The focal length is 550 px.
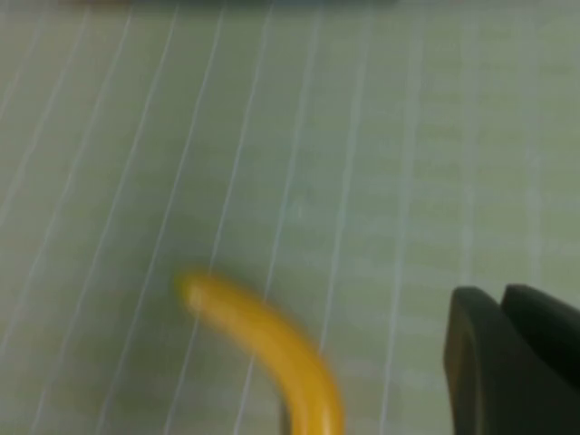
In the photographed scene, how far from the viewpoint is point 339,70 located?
0.345 meters

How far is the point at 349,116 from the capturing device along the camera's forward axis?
0.331 metres

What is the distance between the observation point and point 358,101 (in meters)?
0.335
